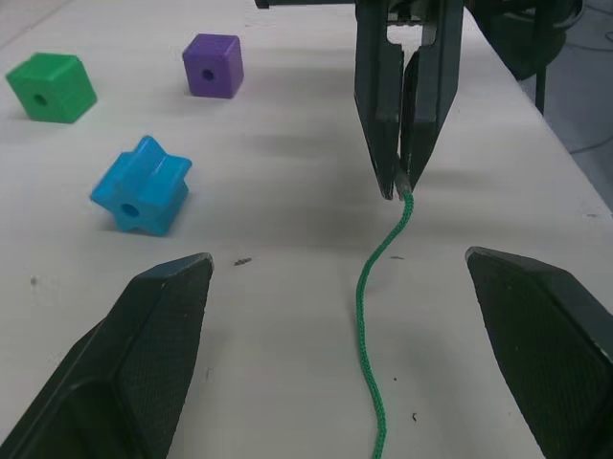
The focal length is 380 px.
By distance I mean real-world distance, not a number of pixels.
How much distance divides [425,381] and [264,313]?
0.180 feet

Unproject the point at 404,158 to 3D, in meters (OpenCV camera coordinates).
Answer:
(0.034, -0.025, 0.128)

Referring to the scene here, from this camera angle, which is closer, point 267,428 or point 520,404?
point 520,404

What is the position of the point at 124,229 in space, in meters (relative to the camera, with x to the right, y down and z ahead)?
(-0.073, 0.000, 0.149)

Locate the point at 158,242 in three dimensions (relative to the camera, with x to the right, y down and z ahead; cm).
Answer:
(-5.9, 0.5, 15.0)

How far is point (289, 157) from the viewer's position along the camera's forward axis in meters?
0.188

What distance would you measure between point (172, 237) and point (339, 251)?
67mm

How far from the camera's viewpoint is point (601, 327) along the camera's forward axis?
0.198 feet

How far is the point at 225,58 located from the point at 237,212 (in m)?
0.101

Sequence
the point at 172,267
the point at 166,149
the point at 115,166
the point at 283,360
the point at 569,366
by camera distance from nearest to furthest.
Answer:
the point at 569,366, the point at 172,267, the point at 283,360, the point at 115,166, the point at 166,149

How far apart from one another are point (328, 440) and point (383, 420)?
0.65 inches

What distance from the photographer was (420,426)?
0.337 ft

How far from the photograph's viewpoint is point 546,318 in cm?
6.8

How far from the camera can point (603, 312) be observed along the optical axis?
6.3cm

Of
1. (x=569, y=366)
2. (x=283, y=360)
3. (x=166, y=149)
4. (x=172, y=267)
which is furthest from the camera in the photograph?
(x=166, y=149)

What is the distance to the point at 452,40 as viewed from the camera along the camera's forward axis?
4.81 inches

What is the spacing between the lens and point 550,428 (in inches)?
2.67

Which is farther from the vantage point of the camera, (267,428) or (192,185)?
(192,185)

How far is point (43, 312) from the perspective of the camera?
0.419 ft

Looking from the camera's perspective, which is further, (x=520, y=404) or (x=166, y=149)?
(x=166, y=149)

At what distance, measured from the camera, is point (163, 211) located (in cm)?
13.9

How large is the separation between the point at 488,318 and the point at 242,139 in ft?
0.498

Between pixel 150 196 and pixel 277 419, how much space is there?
88 millimetres
